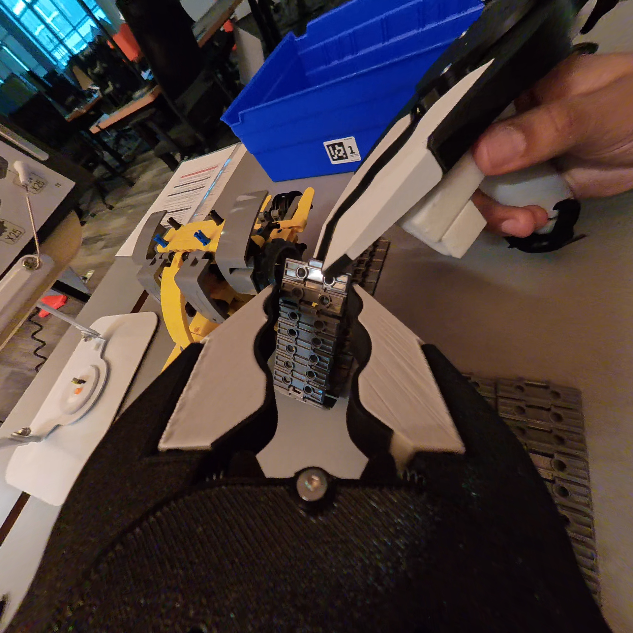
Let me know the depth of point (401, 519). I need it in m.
0.047 m

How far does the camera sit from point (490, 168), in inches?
4.6 in

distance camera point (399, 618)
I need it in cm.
3.8 cm

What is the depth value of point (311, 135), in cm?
31.1 cm

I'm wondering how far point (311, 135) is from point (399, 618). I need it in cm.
37.3 cm

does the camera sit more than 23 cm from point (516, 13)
no

